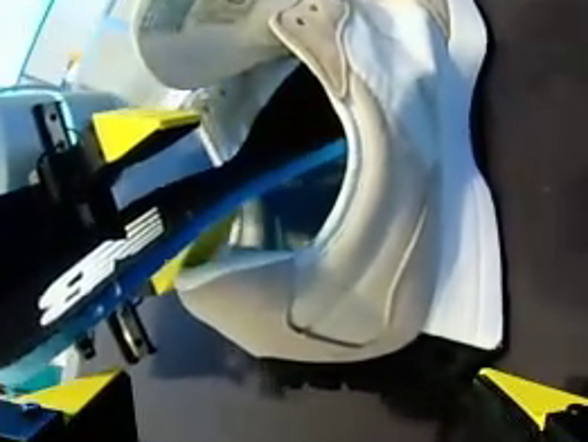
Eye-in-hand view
> In this picture, how far from the camera is pixel column 172, row 429? Tell me briefly.
Around 41.8 cm.
> Tell me if pixel column 84, row 16 is farther away than pixel column 352, row 84.
yes
> How far is pixel column 426, row 3 from me, looking through this camera? Tell me briefly.
I'd say 21.1 cm.
> How far away from the viewer does pixel column 582, row 215 sit? Tell me briefly.
It's about 16.2 cm away.
